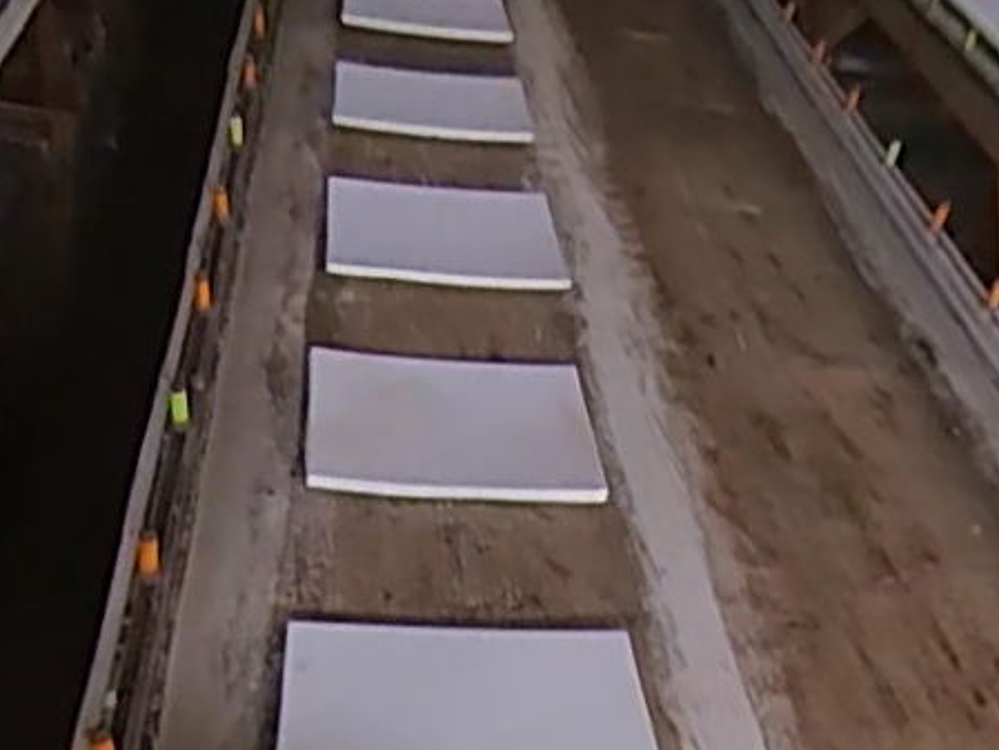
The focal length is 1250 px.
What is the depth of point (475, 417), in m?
1.215
